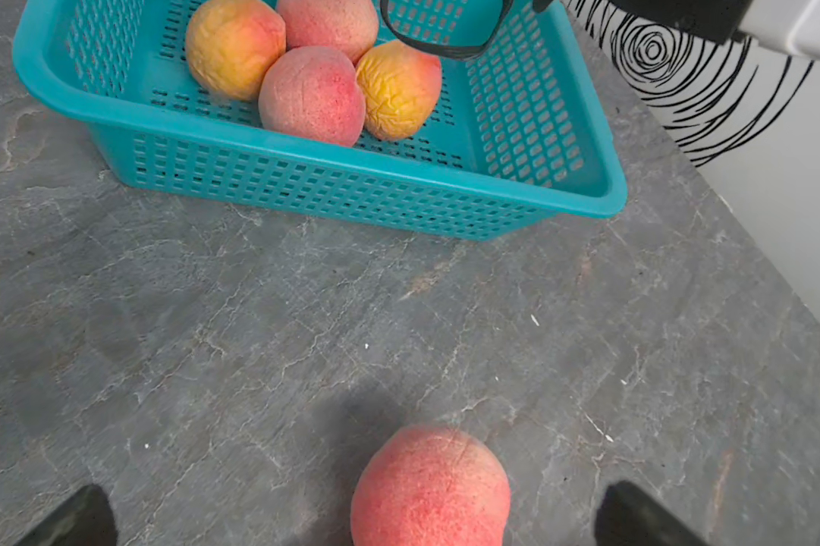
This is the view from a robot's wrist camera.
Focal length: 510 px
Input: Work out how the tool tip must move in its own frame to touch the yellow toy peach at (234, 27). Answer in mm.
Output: 79 left / 41 up / 290 forward
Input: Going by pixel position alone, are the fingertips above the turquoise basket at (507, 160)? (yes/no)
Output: no
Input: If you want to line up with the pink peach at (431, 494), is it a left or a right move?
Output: right
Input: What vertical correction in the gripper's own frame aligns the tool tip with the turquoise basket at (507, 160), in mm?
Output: 61 down
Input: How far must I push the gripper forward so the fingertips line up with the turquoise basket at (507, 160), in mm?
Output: 329
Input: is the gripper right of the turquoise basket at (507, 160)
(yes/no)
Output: no
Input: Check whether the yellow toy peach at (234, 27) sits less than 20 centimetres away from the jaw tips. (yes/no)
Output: no
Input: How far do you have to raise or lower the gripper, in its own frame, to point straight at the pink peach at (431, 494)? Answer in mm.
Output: 122 down
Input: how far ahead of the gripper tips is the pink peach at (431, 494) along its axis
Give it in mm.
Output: 91
